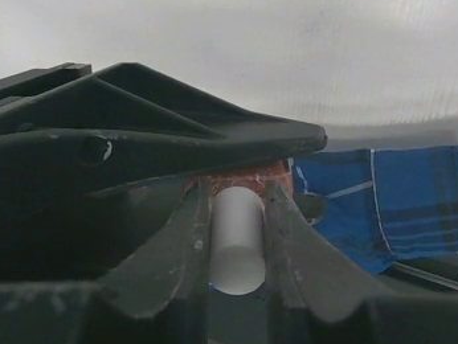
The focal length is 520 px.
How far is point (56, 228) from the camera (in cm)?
15.6
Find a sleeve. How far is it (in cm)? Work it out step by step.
Location: (397, 203)
Opposite edges: (375, 149), (396, 260)
Span in the image = √((396 - 375)² + (260 - 149)²) = 113 px
Physical span ≈ 7.3 cm
Distance = focal length · physical span / span in the image = 520 · 7.3 / 113 = 33.6 cm
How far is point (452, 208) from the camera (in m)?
0.297
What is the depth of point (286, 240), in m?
0.097
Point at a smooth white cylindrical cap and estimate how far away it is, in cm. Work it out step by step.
Location: (236, 208)
Opposite edges: (237, 187), (237, 294)
Span in the image = 294 - 187 = 107 px
Physical span ≈ 2.7 cm
Distance = focal length · physical span / span in the image = 520 · 2.7 / 107 = 13.1 cm
